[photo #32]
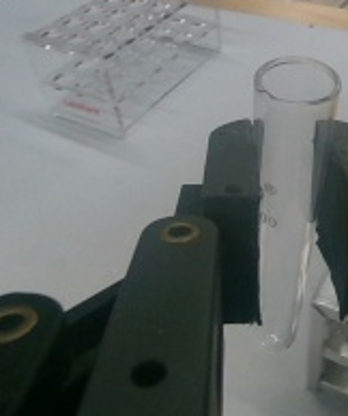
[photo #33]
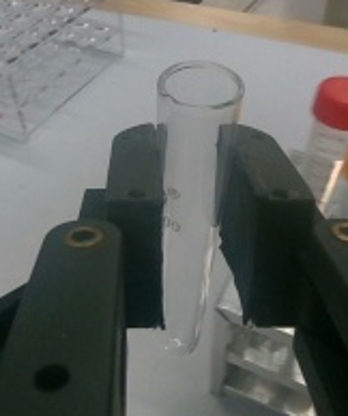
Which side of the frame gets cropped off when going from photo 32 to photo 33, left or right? Left.
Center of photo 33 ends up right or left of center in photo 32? Right.
